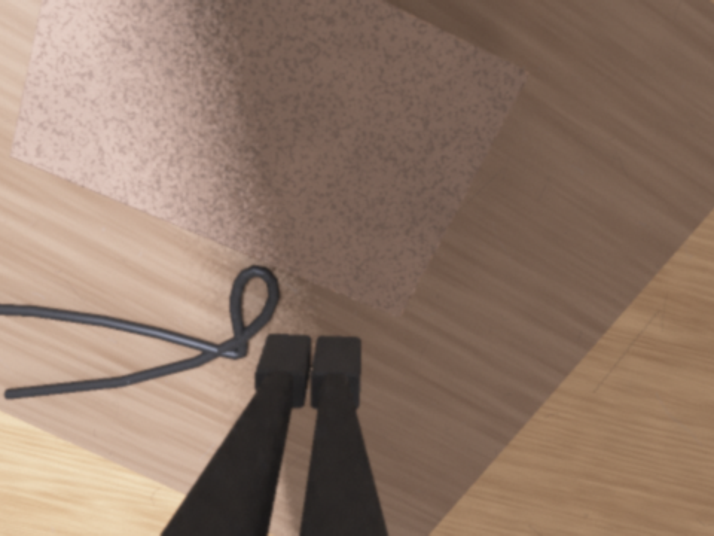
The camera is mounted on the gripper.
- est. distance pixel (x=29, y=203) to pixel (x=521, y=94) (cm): 20.6
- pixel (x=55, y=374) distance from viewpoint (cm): 27.7
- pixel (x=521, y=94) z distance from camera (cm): 22.0
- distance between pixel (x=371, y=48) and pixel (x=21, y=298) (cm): 19.6
